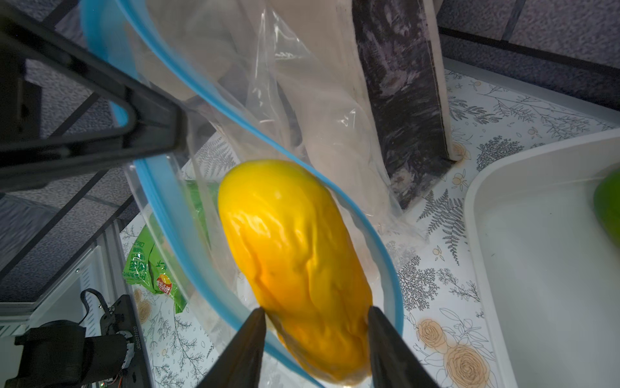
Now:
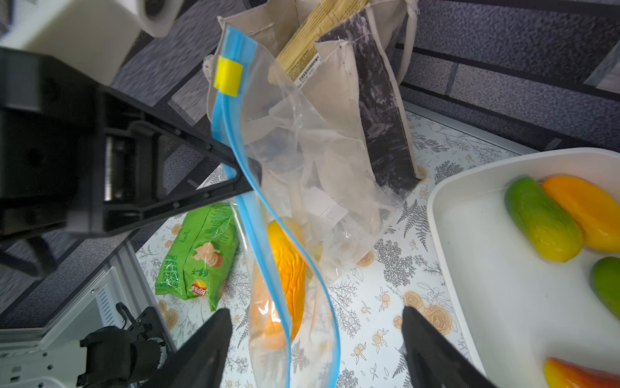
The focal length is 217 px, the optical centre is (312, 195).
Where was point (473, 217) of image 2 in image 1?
[536, 220]
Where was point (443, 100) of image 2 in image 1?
[499, 48]
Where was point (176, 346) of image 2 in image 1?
[146, 344]
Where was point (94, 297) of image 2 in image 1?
[78, 277]
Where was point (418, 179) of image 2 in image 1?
[453, 162]
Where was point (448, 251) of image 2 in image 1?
[490, 268]
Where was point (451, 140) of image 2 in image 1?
[507, 107]
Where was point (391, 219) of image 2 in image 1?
[409, 214]
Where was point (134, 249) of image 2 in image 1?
[119, 229]
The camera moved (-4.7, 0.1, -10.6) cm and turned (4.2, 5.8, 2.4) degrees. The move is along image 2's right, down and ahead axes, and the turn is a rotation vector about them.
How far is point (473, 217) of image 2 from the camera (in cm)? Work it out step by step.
Match in image 1: (536, 220)
Lens distortion: small
Corrected for the turn = (536, 220) rotated by (-4.2, -5.8, -2.4) degrees = (498, 225)
Disparity in x = 498 - 473 = 25 px
Pixels from centre = 498 - 312 = 186 px
Depth = (focal length * move right - pixels from centre * move ahead) / disparity = (217 * (-4.7) - 186 * (-10.6)) / 25 = (-1019.9 - (-1971.6)) / 25 = 951.7 / 25 = 38.1 cm
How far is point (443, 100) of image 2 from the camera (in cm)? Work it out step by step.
Match in image 1: (499, 48)
Lens distortion: small, but non-square pixels can throw off triangulation
Estimated depth ≈ 49.2 cm
